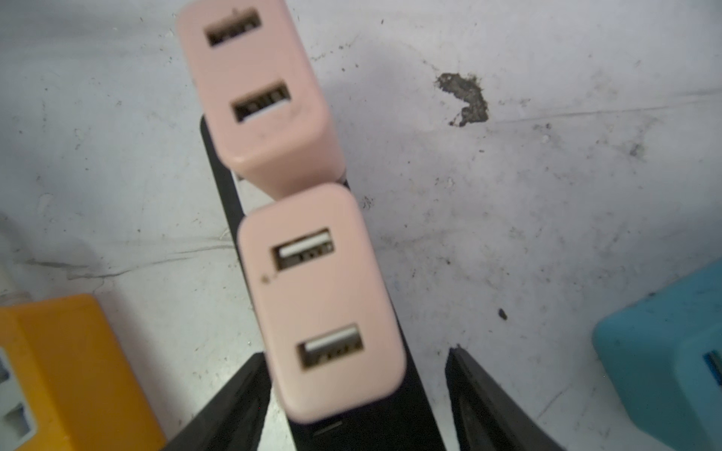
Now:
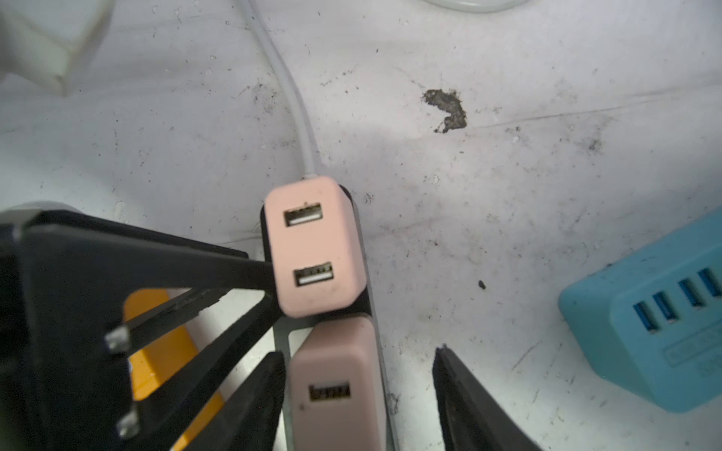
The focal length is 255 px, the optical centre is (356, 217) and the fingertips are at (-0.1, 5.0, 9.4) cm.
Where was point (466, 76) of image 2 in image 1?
[488, 59]
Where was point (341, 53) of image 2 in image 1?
[337, 21]
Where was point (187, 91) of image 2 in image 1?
[140, 57]
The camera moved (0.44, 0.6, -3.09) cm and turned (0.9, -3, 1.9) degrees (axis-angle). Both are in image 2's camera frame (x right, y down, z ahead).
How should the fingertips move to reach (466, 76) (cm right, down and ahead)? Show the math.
Match in image 1: (488, 59)
Lens distortion: small
Corrected for the turn = (488, 59) rotated by (-0.9, 3, -1.9) degrees = (499, 56)
Shift in x = 499 - 466 = 33 px
Pixels from centre = 499 - 356 = 143 px
Depth = (focal length * move right - pixels from centre * move ahead) / shift = (255 * 0.44 - 143 * (-3.09)) / 33 = (112.2 - (-441.87)) / 33 = 554.07 / 33 = 16.8 cm
Right of the camera ~ 7.2 cm
Down from the camera ~ -8.8 cm
Offset = (right, down, depth) - fingertips = (7.2, -8.8, 16.8) - (-0.1, 5.0, 9.4) = (7.3, -13.8, 7.4) cm
If I closed now, would that point be between the fingertips? no
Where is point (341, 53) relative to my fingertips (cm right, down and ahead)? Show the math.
Match in image 1: (337, 21)
Lens distortion: small
Corrected for the turn = (337, 21) rotated by (-0.9, 3, -1.9) degrees = (344, 28)
Shift in y = 28 - 53 = -25 px
Pixels from centre = 28 - 217 = -189 px
Depth = (focal length * move down - pixels from centre * move ahead) / shift = (255 * 0.6 - (-189) * (-3.09)) / (-25) = (153 - 584.01) / (-25) = -431.01 / (-25) = 17.2 cm
Right of the camera ~ -1.0 cm
Down from the camera ~ -10.4 cm
Offset = (right, down, depth) - fingertips = (-1.0, -10.4, 17.2) - (-0.1, 5.0, 9.4) = (-0.9, -15.4, 7.8) cm
If I closed now, would that point be between the fingertips? no
